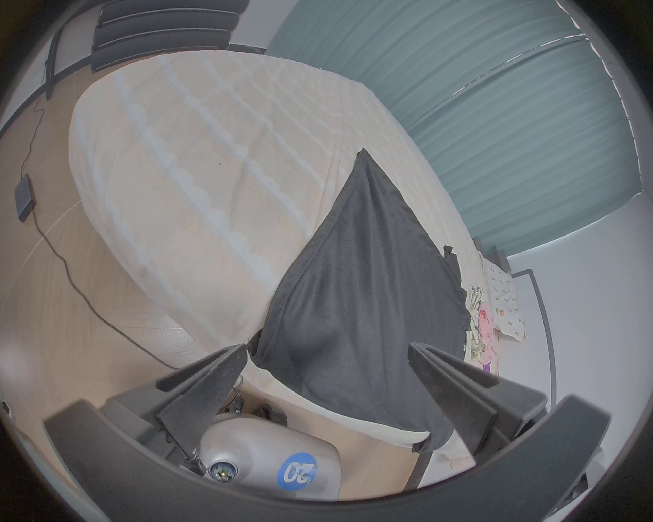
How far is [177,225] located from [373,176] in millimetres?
339

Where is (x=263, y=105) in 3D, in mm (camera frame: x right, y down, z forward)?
(-105, -264, 228)

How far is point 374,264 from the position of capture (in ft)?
0.83

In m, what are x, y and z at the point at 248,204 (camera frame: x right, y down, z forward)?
(-0.079, -0.058, 0.167)

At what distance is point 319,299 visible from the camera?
0.579 feet

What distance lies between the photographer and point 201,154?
0.481 ft

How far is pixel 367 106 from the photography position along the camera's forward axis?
2.004 ft

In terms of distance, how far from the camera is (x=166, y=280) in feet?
0.37

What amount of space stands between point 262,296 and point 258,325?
0.03 meters

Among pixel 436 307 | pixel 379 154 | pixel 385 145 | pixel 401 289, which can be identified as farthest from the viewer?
pixel 385 145

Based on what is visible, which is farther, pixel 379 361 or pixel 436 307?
pixel 436 307

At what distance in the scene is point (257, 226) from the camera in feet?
0.55

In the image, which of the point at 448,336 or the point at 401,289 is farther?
the point at 448,336

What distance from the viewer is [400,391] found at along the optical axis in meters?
0.21

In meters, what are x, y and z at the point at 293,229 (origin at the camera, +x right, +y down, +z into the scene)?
(-0.035, -0.036, 0.192)

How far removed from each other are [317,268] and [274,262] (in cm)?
4.5

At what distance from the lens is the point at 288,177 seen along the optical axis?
21.1 centimetres

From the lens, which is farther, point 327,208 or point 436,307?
point 436,307

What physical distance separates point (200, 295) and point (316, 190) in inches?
7.50

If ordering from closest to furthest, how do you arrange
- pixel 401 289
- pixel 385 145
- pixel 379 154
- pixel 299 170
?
pixel 299 170
pixel 401 289
pixel 379 154
pixel 385 145

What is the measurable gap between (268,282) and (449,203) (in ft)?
4.00

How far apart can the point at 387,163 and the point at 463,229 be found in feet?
3.17

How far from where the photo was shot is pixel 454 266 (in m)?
0.53
